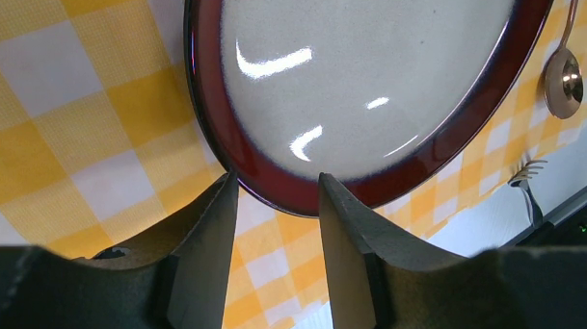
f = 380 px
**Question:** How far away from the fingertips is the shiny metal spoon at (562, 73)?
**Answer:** 25.2 centimetres

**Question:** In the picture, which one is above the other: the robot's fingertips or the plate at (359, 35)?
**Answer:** the plate at (359, 35)

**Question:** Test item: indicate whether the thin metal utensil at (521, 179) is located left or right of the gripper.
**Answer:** right

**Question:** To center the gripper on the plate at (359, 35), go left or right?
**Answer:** right

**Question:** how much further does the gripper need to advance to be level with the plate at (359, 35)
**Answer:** 6.2 centimetres

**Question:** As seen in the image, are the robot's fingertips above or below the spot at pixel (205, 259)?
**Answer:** above

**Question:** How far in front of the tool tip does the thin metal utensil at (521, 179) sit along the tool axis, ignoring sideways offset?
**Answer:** 10.7 centimetres

